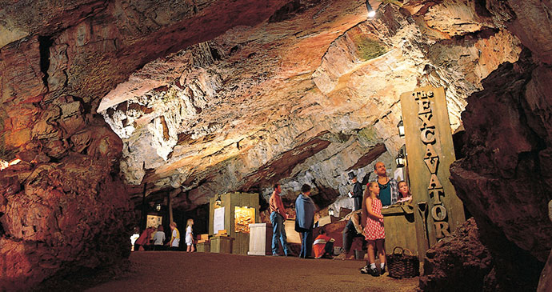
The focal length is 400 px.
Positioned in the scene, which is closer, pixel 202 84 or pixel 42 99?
pixel 42 99

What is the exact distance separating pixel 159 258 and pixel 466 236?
5611 millimetres

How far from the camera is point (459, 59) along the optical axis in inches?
328

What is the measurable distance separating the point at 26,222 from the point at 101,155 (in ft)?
5.36

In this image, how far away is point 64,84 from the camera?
6352 millimetres

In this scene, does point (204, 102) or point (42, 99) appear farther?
point (204, 102)

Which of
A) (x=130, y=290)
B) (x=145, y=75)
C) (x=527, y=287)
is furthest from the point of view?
(x=145, y=75)

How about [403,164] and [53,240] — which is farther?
[403,164]

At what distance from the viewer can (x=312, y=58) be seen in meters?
9.34

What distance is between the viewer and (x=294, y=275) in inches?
251

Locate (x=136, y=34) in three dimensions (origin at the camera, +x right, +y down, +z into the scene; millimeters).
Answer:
(-2136, -1714, 6160)

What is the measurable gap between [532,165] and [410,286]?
2624mm

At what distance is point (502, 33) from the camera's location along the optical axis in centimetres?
726

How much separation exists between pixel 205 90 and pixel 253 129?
416 centimetres

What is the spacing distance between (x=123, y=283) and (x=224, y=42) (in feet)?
15.6

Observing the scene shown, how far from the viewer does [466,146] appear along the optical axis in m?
4.02

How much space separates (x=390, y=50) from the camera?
28.6ft

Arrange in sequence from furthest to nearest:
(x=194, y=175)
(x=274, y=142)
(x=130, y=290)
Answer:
1. (x=194, y=175)
2. (x=274, y=142)
3. (x=130, y=290)

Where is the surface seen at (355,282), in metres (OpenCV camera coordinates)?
(1.12, 1.92, 5.66)

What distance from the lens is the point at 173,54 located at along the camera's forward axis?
27.1 ft

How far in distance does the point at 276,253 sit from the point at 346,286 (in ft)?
16.0

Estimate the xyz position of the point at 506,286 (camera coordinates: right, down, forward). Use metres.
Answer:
(2.06, 1.25, 3.61)

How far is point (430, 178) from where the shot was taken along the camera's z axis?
24.5 feet
